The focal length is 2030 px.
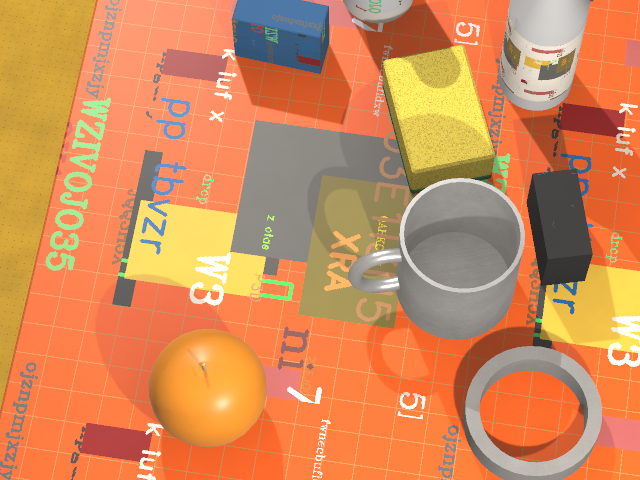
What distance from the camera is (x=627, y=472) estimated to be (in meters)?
1.425

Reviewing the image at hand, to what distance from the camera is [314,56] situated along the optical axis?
5.014 ft

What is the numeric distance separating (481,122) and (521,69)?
1.91 inches

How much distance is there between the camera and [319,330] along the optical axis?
1.469m

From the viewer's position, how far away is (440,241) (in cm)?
149.2

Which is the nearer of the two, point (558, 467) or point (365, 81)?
point (558, 467)

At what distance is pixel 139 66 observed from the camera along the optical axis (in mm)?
1556

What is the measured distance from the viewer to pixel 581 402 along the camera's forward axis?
143.9 centimetres

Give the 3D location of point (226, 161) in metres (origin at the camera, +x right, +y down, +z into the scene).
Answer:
(-0.070, -0.059, 1.524)

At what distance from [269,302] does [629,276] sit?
264 mm

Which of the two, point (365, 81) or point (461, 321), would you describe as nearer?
point (461, 321)

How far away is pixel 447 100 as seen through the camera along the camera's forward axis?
4.920 ft

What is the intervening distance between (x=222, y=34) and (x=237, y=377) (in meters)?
0.315

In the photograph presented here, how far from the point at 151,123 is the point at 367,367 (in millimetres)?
255

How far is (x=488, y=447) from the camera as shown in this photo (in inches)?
55.42

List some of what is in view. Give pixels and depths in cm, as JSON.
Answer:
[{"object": "sponge", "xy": [437, 117], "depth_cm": 149.4}, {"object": "block", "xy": [559, 227], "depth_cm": 144.5}]

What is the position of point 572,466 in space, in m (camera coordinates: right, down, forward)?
(0.175, 0.157, 1.403)
